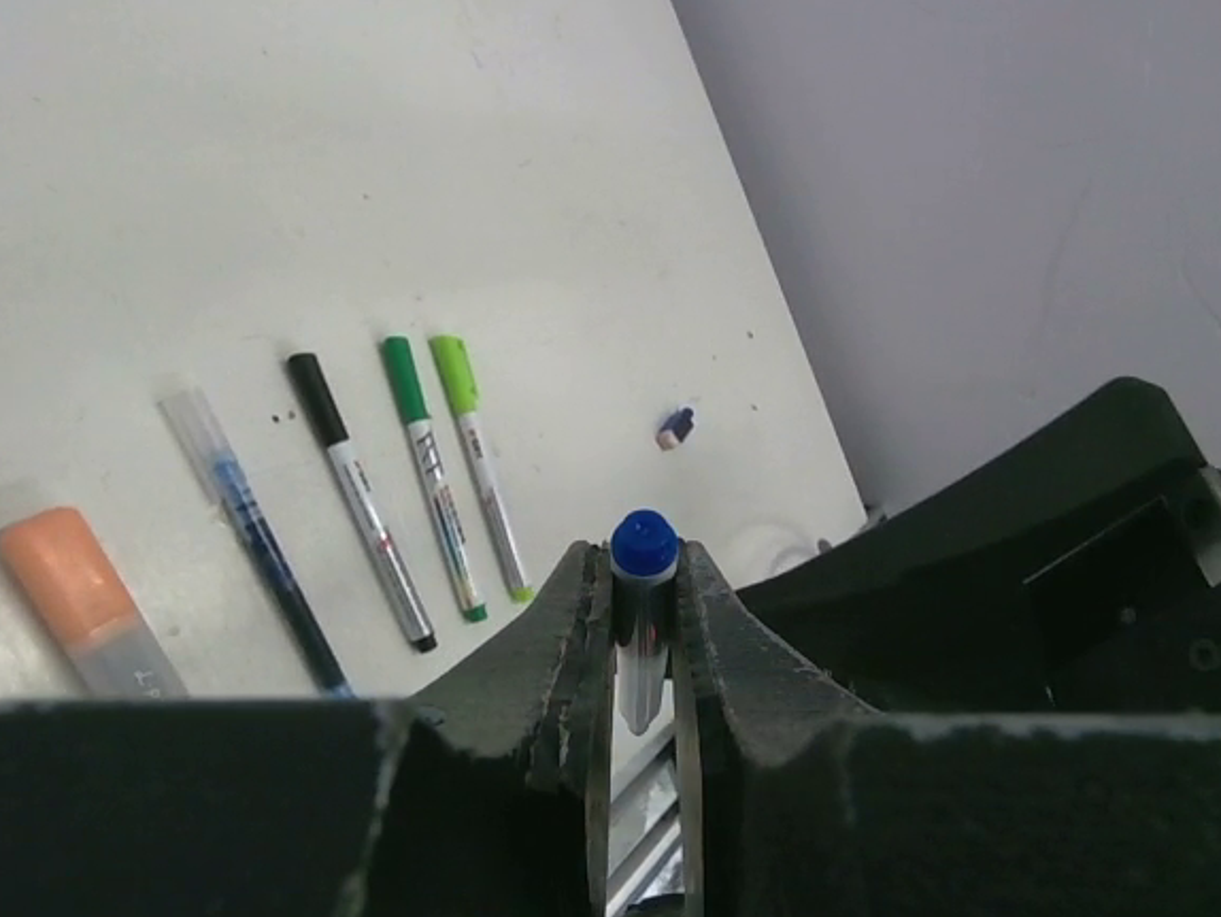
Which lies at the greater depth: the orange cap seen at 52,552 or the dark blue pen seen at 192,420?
the dark blue pen
